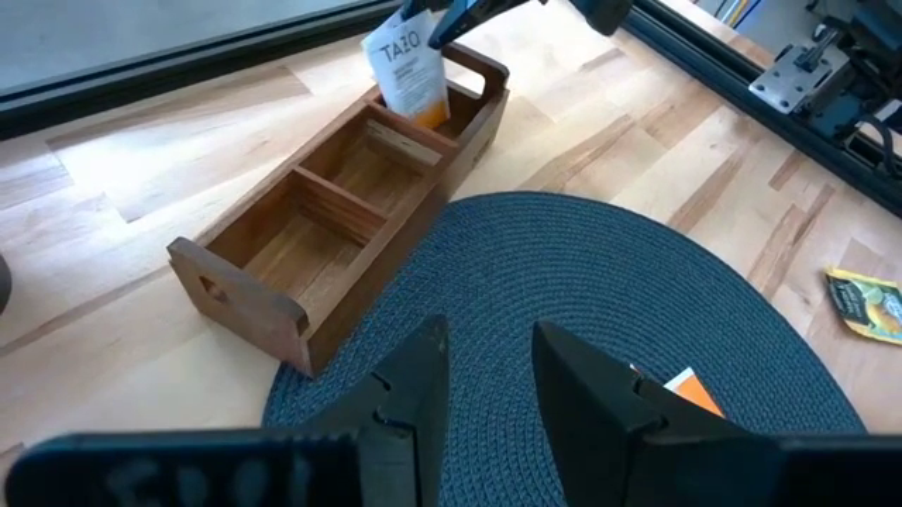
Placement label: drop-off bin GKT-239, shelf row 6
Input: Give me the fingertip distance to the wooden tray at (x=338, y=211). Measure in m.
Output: 0.186 m.
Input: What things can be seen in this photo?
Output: There is a wooden box with compartments, a white Tazo packet held by another gripper, a round blue mat, a yellow and dark packet, a partly hidden orange and white item, and black gripper fingers on a light wood table.
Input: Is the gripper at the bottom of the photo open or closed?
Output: It is open.
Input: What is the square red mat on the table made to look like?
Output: The mat is actually round and dark blue, with a woven, coiled look.
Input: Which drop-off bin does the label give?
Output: The label gives drop-off bin GKT-239.
